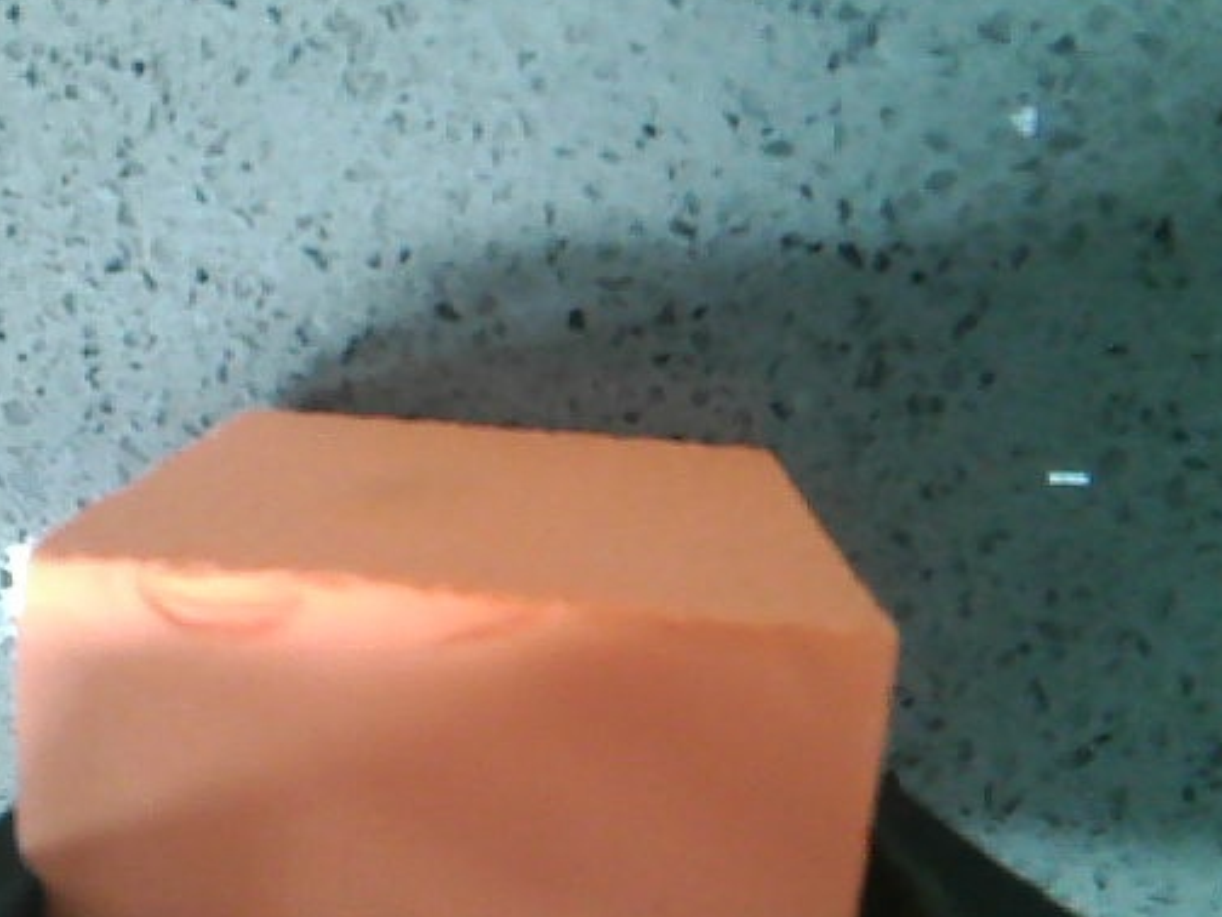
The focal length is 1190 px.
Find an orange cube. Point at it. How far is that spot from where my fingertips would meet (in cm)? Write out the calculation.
Where the fingertips would meet: at (476, 809), depth ≈ 11.7 cm
Orange cube: at (449, 765), depth ≈ 8.1 cm
Ahead = object depth - fingertip depth = 8.1 - 11.7 = -3.6 cm
Right of the fingertips ≈ -0.3 cm
Down from the fingertips ≈ -1.3 cm
Straight-line distance = √(ahead² + right² + down²) = √((-3.6)² + (-0.3)² + (-1.3)²) = 3.8 cm
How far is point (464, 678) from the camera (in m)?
0.080
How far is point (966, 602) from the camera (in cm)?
13.4
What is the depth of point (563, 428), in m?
0.138
